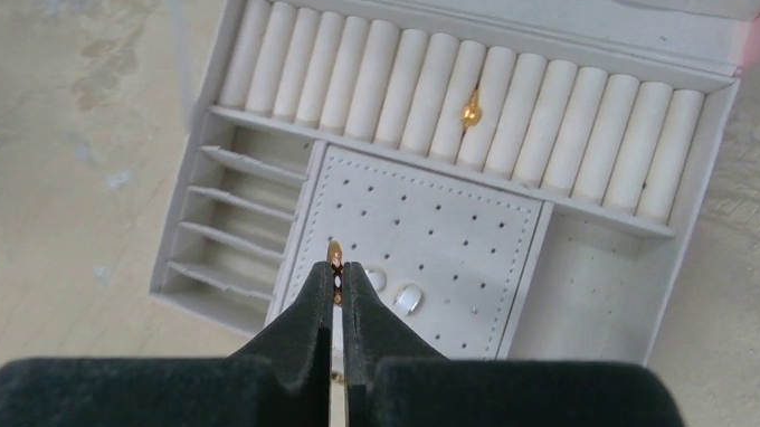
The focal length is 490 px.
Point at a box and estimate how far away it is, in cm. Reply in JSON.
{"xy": [589, 286], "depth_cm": 23.5}
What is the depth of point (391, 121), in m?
0.232
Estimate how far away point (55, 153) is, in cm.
35.6
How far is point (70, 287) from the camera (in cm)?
35.3
